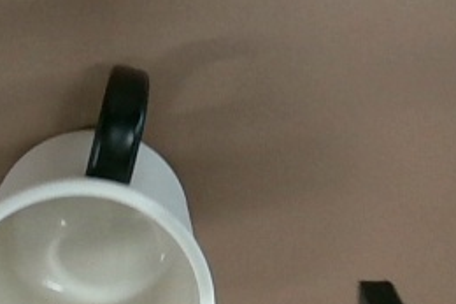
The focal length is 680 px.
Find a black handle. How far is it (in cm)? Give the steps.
Pixel: (121, 115)
Edge pixels: (99, 119), (142, 129)
Span in the image = √((142 - 99)² + (129 - 119)²) = 44 px
Actual span ≈ 1.7 cm
Depth = focal length × actual span / span in the image = 680 × 1.7 / 44 = 26.3 cm
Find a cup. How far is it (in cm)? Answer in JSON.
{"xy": [83, 252], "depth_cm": 32.1}
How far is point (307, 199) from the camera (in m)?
0.329
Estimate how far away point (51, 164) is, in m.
0.278
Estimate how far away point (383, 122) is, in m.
0.327
